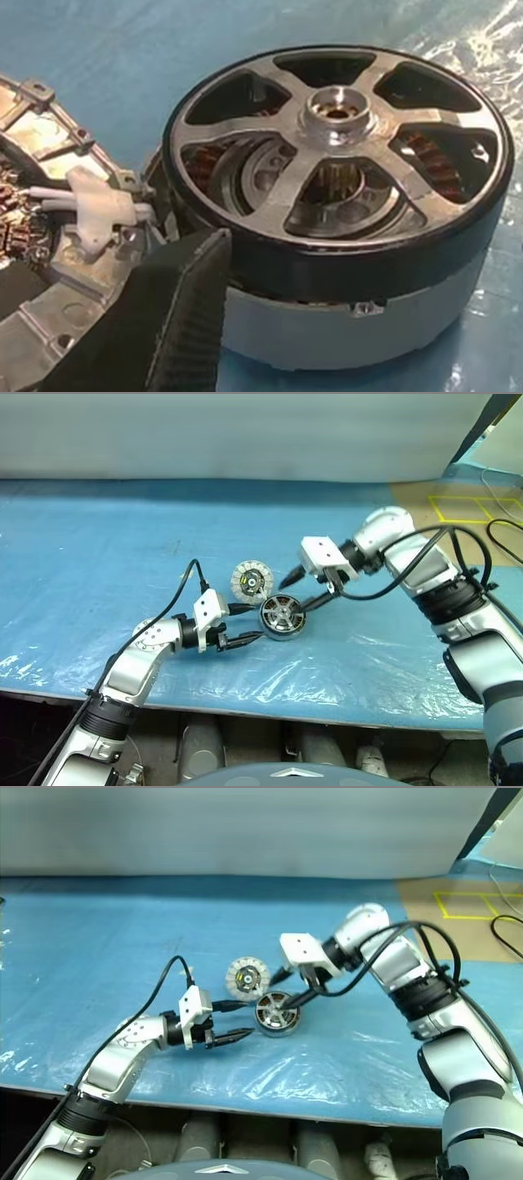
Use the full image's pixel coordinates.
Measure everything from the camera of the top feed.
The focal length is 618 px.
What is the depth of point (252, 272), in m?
0.137
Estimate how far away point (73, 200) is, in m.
0.144
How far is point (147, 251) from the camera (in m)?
0.151
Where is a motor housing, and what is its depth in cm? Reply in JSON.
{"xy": [345, 322], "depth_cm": 14.1}
